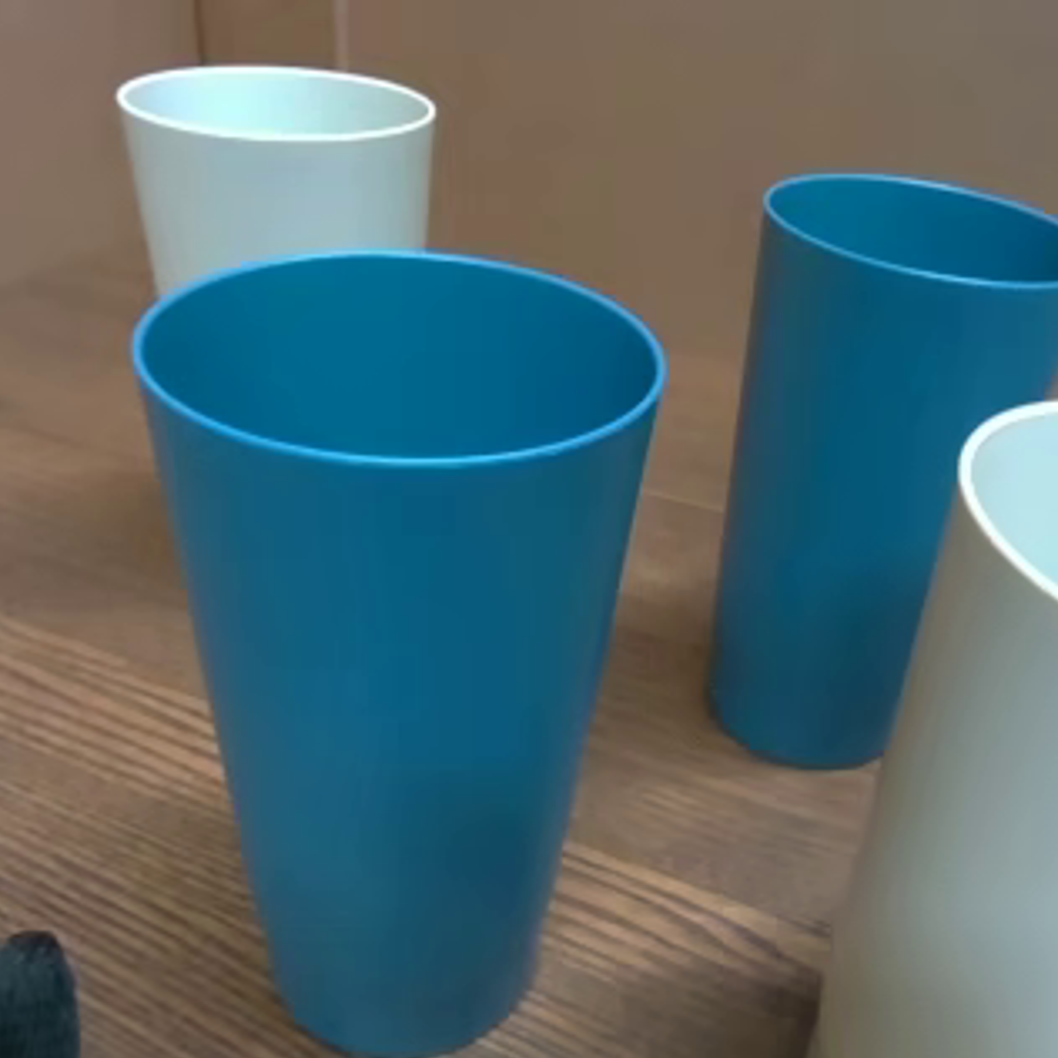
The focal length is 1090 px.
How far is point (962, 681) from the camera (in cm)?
16.7
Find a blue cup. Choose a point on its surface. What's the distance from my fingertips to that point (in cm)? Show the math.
Where the fingertips would meet: at (610, 991), depth ≈ 9.5 cm
Blue cup: at (403, 396), depth ≈ 23.6 cm
Ahead = object depth − fingertip depth = 23.6 − 9.5 = 14.1 cm
Right of the fingertips ≈ -4.6 cm
Down from the fingertips ≈ -7.9 cm
Straight-line distance = √(ahead² + right² + down²) = √(14.1² + (-4.6)² + (-7.9)²) = 16.8 cm
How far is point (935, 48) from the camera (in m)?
0.503
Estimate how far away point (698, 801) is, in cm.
33.7
